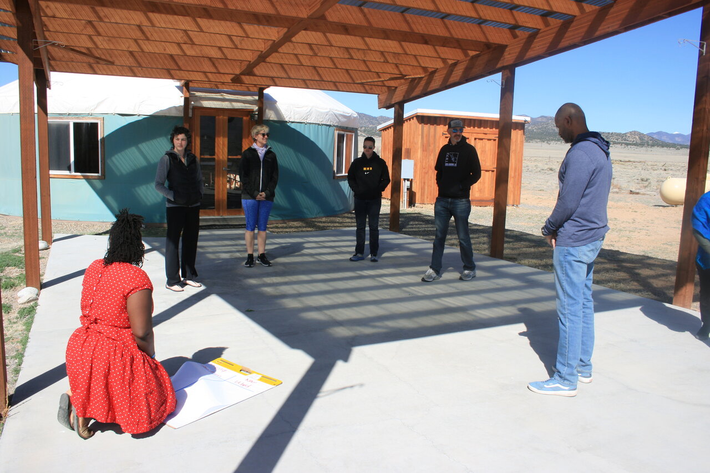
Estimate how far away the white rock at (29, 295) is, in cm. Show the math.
Edges: (16, 294), (39, 294)
Actual size ≈ 19.6 cm
Size in the image = 39 − 16 = 23 px
Focal length ≈ 550 px
Depth = focal length × actual size / size in the image = 550 × 19.6 / 23 = 468.7 cm
